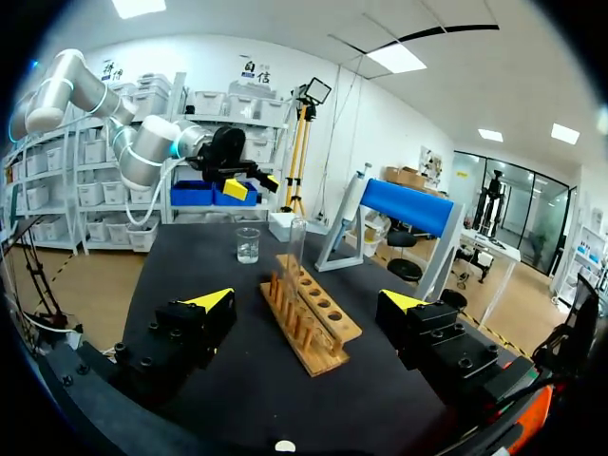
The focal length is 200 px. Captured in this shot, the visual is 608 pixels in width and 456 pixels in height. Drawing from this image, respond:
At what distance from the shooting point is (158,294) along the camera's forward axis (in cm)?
32.3

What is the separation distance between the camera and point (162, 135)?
32.1cm

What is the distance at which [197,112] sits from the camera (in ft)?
4.618

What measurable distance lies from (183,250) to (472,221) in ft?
20.241

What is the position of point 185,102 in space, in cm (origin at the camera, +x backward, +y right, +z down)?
(-162.1, -135.9, -132.9)

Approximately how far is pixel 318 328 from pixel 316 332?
0.013 meters

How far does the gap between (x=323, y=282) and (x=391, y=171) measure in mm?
3186

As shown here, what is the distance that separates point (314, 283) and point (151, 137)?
0.448m

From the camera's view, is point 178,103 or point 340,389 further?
point 178,103

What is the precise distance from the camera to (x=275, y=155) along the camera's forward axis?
7.055 ft

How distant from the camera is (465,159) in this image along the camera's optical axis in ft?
14.145

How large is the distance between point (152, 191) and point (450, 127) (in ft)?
18.714

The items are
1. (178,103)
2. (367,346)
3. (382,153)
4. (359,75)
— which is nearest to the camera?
(367,346)

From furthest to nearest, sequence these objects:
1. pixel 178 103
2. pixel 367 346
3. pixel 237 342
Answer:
pixel 178 103
pixel 367 346
pixel 237 342

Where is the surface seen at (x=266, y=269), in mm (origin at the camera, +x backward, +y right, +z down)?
(-512, -110, 125)

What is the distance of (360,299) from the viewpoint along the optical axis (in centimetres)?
43.5

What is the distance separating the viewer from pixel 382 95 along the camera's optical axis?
9.323 feet

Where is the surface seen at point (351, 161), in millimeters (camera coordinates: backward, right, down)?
(-2990, 670, -935)

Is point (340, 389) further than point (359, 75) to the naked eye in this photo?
No

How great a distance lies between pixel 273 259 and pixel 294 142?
5.091ft

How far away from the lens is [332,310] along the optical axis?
27.6cm

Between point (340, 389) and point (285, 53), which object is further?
point (285, 53)

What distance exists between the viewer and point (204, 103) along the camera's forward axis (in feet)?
4.574
